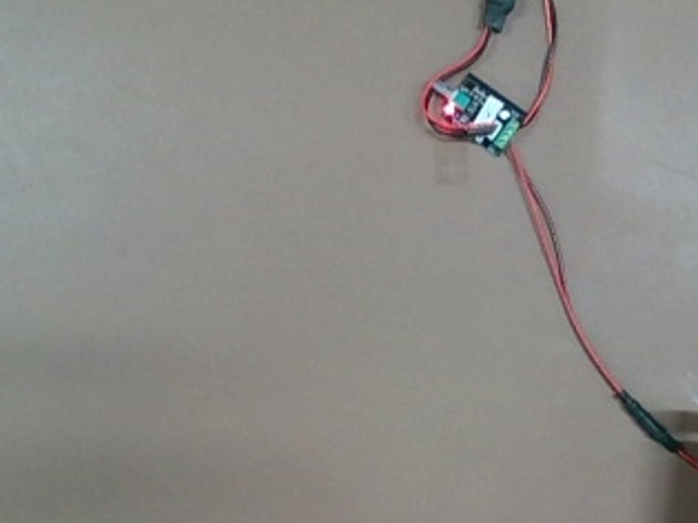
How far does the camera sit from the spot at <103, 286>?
The z-distance from the camera to the spot at <103, 286> is 623 mm.

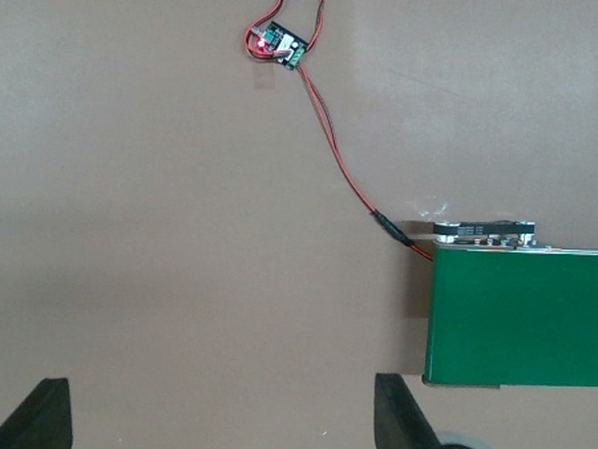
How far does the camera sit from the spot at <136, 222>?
The z-distance from the camera to the spot at <136, 222> is 588 mm.

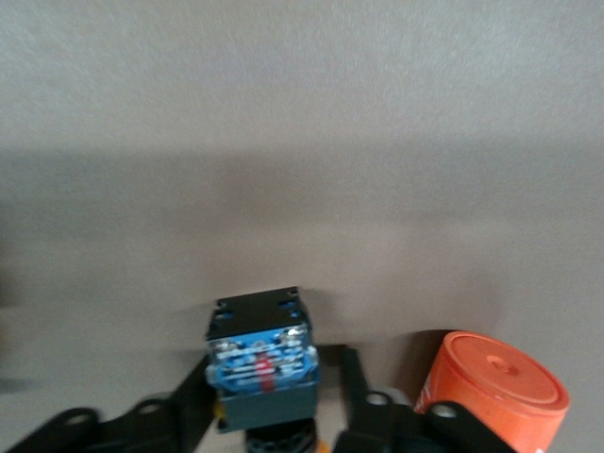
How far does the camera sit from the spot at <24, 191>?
The z-distance from the camera to the spot at <24, 191> is 120 mm.

